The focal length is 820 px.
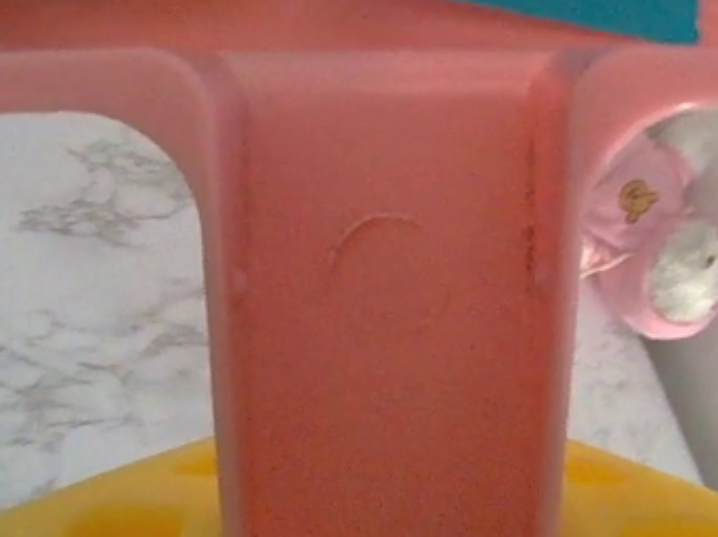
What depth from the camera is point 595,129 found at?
56 millimetres

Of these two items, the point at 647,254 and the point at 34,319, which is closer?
the point at 34,319

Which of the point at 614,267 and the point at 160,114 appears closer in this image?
the point at 160,114

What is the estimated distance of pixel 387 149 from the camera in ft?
0.20

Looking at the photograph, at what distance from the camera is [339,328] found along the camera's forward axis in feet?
0.21

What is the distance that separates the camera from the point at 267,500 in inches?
2.62

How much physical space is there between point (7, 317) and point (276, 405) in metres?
0.38

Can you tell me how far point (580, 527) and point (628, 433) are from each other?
27.35 inches

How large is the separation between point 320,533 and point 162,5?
2.25 inches

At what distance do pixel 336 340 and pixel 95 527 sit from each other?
0.097 ft

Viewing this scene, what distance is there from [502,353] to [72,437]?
0.38m

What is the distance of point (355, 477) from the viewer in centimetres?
6.6

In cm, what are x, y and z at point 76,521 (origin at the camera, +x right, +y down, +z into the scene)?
(-2.5, 2.2, 7.4)

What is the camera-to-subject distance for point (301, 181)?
60 millimetres

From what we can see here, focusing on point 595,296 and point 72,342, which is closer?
point 72,342

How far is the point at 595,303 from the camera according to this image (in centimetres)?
75.8

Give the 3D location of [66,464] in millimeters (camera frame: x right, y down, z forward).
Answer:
(-138, 92, 399)

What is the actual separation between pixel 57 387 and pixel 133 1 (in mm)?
353

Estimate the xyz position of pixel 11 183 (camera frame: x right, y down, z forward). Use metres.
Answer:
(-0.178, -0.044, 0.426)

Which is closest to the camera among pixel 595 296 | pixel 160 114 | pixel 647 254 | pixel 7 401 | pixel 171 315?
pixel 160 114

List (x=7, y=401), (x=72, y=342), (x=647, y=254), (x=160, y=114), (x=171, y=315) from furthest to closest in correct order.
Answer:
(x=647, y=254) → (x=171, y=315) → (x=72, y=342) → (x=7, y=401) → (x=160, y=114)

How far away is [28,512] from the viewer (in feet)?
0.24

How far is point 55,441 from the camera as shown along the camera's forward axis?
1.311 feet
